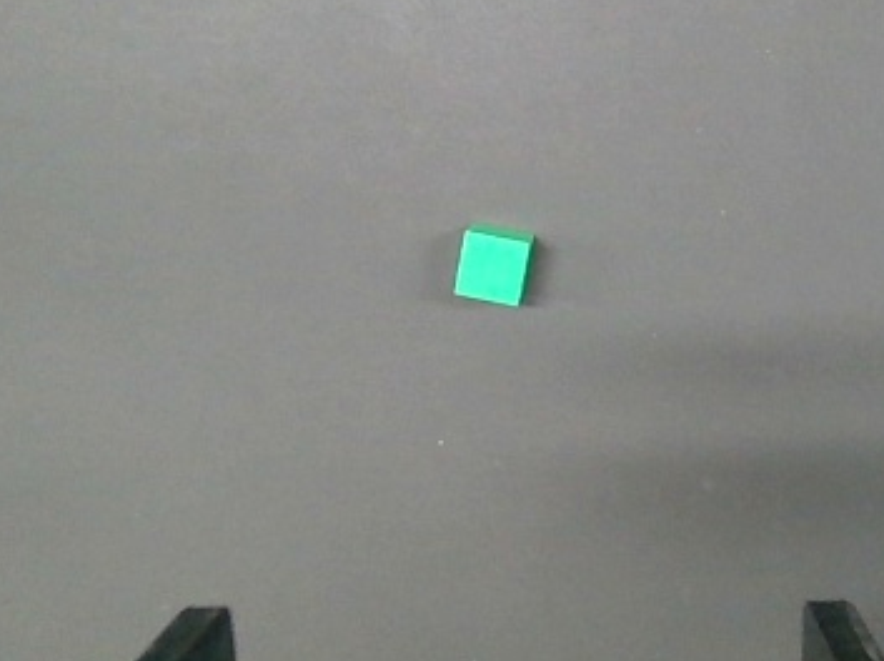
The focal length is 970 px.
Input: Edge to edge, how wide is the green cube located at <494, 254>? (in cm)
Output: Approximately 3.7 cm.
